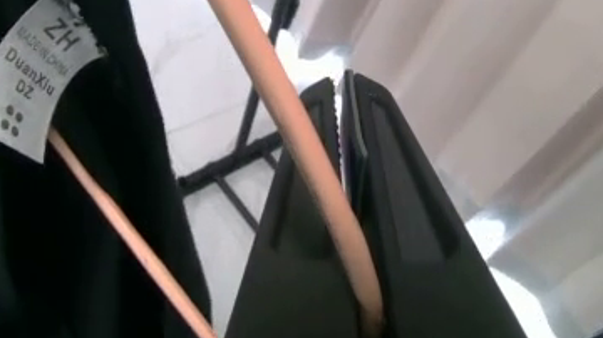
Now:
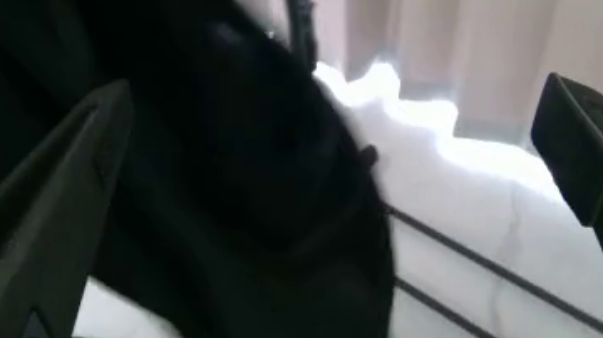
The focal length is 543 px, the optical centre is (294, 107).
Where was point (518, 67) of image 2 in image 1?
[459, 103]
